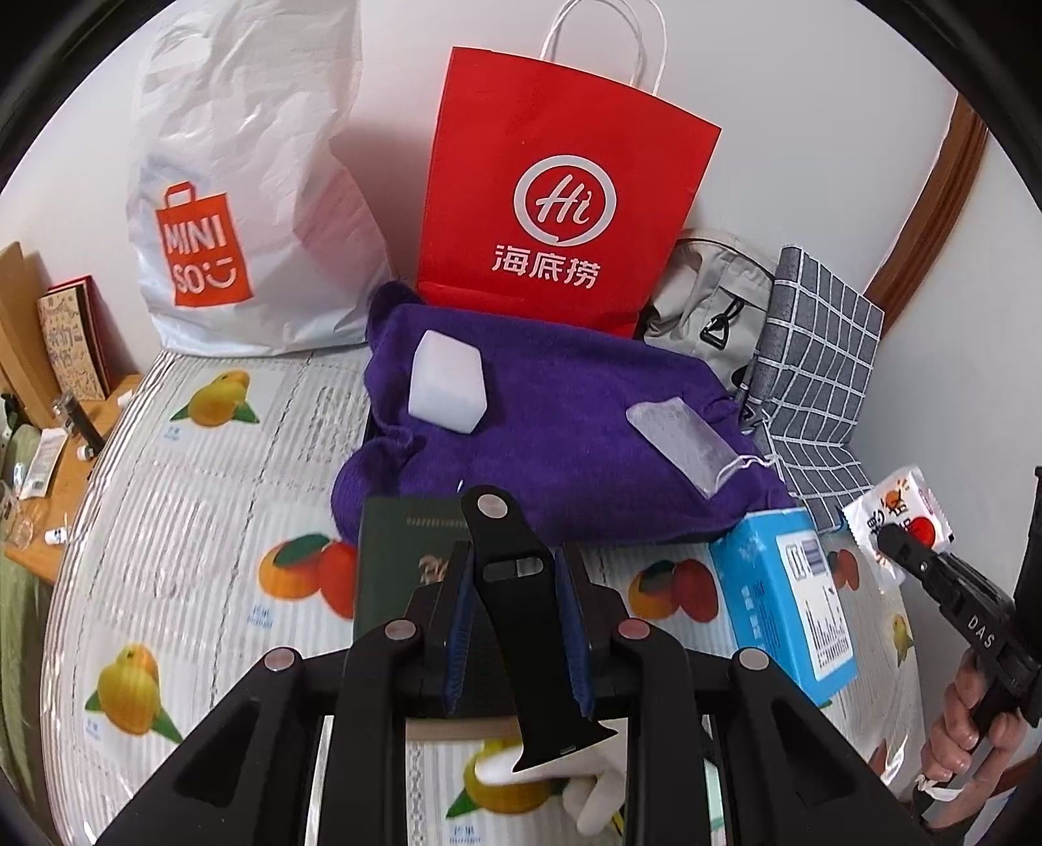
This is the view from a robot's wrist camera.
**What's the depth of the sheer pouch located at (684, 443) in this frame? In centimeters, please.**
34.3 centimeters

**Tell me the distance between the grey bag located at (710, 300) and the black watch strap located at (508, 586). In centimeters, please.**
40.4 centimeters

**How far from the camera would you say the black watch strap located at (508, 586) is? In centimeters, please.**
10.8 centimeters

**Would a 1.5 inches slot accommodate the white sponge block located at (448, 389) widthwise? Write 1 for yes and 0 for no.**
0

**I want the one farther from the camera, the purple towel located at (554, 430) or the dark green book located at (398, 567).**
the purple towel

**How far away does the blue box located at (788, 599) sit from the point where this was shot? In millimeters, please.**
217 millimeters

